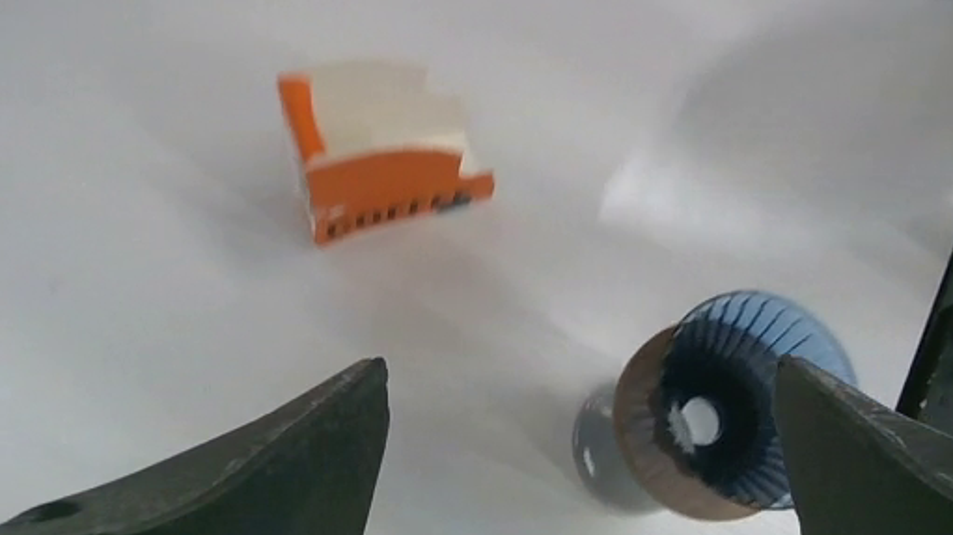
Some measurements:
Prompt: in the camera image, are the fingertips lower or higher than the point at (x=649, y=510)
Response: higher

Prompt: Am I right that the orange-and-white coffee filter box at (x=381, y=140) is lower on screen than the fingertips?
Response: no

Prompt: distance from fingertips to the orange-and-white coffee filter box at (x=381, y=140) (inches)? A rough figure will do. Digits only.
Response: 11

